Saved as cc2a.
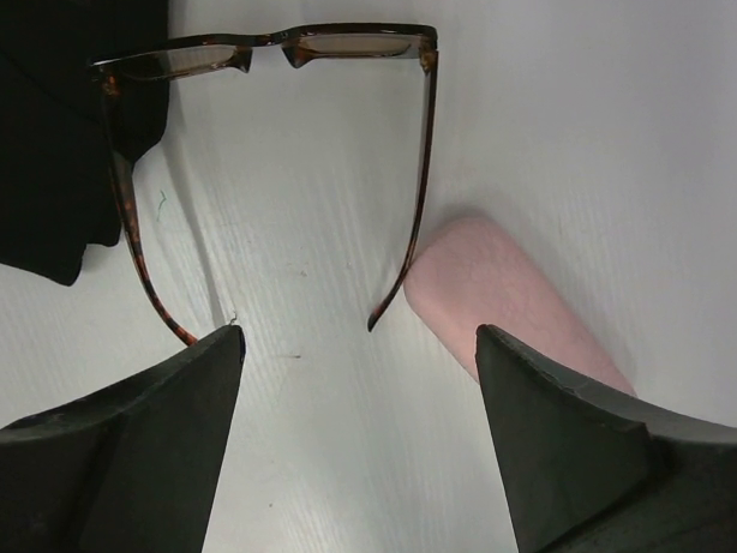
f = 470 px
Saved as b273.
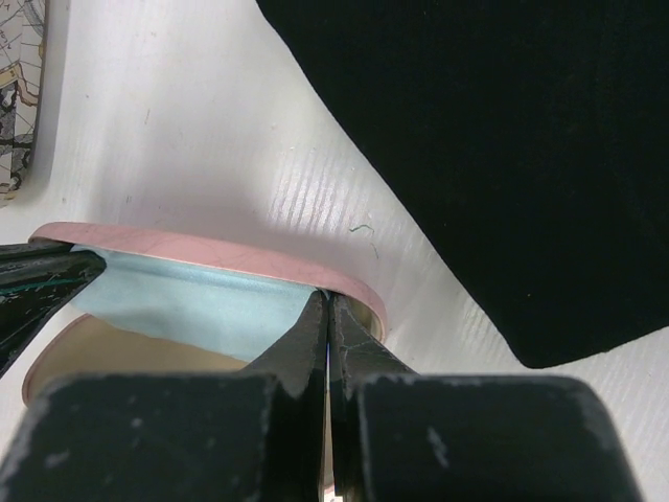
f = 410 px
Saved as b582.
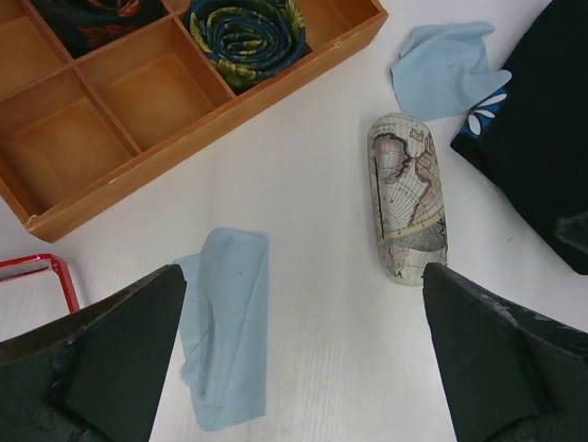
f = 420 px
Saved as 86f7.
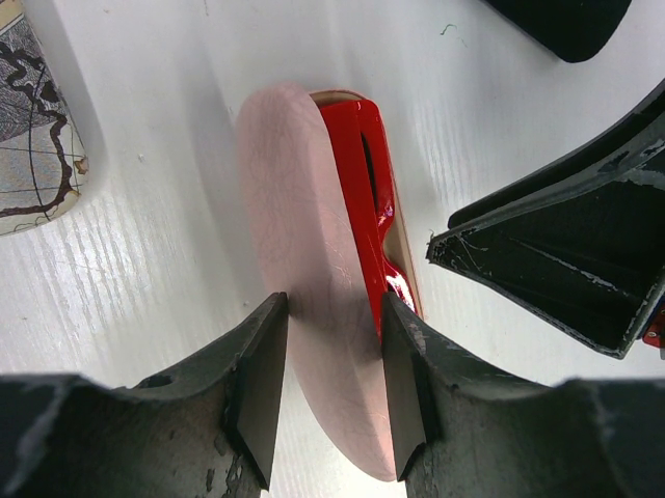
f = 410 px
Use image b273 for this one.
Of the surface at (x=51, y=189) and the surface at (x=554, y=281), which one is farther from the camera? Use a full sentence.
Out of the surface at (x=554, y=281) and the surface at (x=51, y=189), the one further from the camera is the surface at (x=51, y=189).
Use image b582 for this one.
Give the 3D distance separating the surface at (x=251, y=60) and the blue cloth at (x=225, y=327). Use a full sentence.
The straight-line distance between the surface at (x=251, y=60) and the blue cloth at (x=225, y=327) is 8.5 inches.
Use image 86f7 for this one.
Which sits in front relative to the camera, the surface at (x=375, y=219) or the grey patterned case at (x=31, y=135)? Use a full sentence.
Weighing the surface at (x=375, y=219) against the grey patterned case at (x=31, y=135) for camera distance, the nearer is the grey patterned case at (x=31, y=135).
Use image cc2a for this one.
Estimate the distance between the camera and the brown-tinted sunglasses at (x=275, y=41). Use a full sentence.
Relative to the camera, the brown-tinted sunglasses at (x=275, y=41) sit at a depth of 7.5 inches.
